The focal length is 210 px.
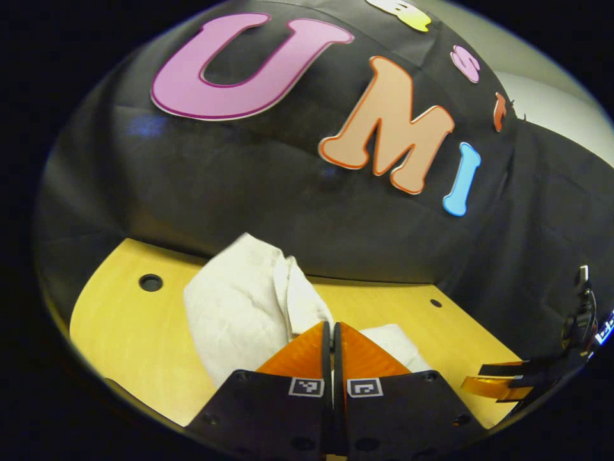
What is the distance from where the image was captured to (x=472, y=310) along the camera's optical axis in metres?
0.591

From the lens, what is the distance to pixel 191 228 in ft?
1.187

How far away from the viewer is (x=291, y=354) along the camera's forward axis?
0.089 metres

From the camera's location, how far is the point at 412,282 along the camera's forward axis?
2.009ft

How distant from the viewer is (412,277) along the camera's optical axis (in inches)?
23.09

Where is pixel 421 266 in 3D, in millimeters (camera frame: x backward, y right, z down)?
(-569, 363, 132)

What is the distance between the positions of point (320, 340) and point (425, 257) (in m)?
0.570

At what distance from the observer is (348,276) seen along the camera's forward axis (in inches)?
20.13

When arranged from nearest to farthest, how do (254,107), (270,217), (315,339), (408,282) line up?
1. (315,339)
2. (254,107)
3. (270,217)
4. (408,282)

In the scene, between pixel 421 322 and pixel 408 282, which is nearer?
pixel 421 322

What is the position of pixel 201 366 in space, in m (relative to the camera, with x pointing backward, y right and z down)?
(-0.194, -0.155, 0.206)

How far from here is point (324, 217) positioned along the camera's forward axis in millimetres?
407

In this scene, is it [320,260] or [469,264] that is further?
[469,264]

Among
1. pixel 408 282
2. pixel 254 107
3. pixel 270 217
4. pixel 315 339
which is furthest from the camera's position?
pixel 408 282

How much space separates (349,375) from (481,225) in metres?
0.814

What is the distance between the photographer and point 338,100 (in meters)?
0.287

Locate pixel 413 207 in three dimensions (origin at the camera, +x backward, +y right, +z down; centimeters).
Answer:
(-44.3, 25.5, -6.4)

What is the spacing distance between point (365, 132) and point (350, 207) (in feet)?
0.568

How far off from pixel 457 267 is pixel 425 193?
0.466m

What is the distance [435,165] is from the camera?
15.49 inches

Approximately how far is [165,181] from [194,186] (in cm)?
6.4

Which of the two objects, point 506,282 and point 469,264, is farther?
point 469,264

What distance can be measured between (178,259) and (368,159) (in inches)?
18.00
